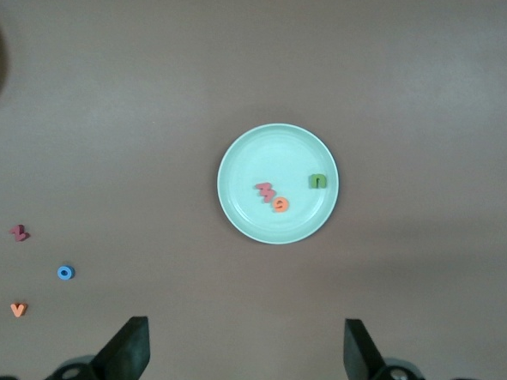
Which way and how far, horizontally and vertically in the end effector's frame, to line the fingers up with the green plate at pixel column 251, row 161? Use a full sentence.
The alignment correction needed for the green plate at pixel column 251, row 161 in the gripper frame is 1.8 centimeters to the left and 8.7 centimeters up.
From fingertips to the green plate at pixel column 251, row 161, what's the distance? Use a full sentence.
Measured from the fingertips, the green plate at pixel column 251, row 161 is 41.4 centimeters away.
